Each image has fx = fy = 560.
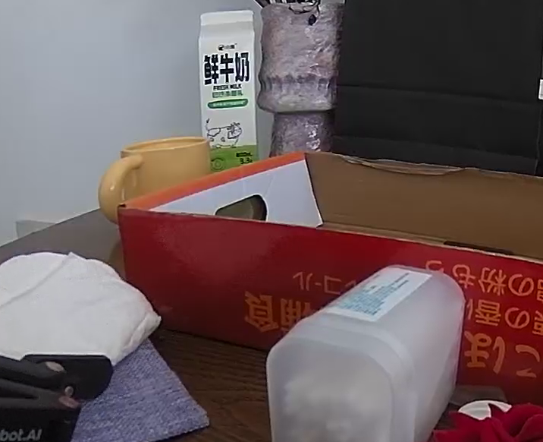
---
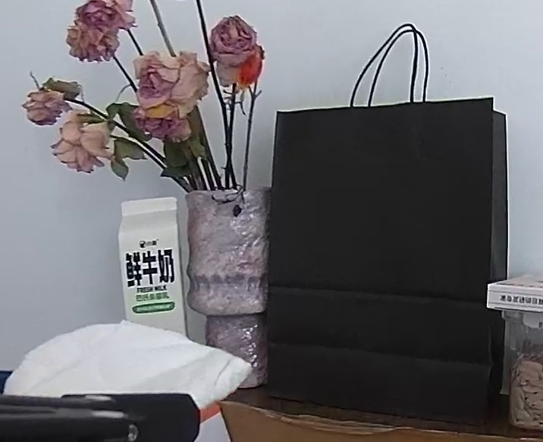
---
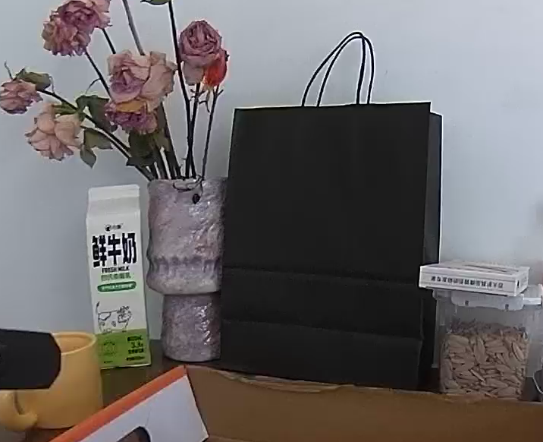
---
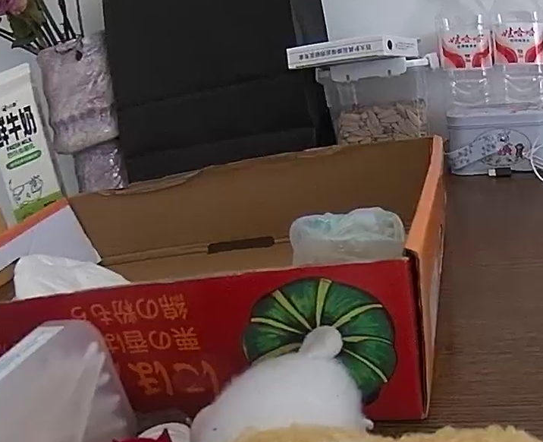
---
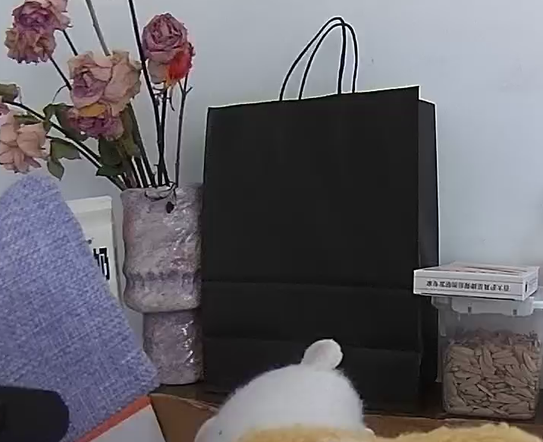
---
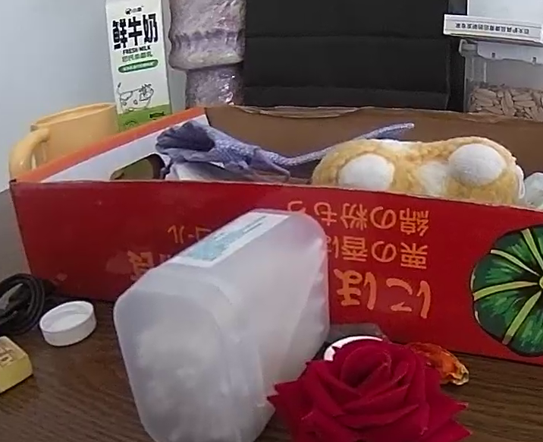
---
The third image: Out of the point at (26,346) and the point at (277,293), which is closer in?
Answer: point at (26,346)
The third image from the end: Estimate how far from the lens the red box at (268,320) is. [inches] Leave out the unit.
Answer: 8.2
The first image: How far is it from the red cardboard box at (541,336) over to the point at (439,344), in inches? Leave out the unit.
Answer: 2.2
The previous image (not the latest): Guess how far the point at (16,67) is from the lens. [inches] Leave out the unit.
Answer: 37.2
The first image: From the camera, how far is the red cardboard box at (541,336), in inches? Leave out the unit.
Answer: 8.2
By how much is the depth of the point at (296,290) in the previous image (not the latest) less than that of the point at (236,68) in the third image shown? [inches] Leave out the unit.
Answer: 8.7
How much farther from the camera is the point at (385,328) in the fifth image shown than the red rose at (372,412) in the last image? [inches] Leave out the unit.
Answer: 15.4
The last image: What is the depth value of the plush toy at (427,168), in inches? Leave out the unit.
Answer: 10.0
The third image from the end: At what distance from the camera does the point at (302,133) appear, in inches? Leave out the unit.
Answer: 24.4
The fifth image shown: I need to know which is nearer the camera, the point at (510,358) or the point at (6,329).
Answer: point at (6,329)
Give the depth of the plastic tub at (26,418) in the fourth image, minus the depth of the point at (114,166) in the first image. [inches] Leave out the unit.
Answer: -14.1
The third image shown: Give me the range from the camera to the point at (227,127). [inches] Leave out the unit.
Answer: 32.4
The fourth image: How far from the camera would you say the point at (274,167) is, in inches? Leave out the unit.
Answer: 17.0
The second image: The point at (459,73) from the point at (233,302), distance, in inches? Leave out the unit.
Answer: 14.9
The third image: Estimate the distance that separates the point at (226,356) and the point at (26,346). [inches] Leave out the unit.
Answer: 21.8
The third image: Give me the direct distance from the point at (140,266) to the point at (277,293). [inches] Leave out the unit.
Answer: 7.3
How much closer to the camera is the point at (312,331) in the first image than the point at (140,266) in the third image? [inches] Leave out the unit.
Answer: 21.7
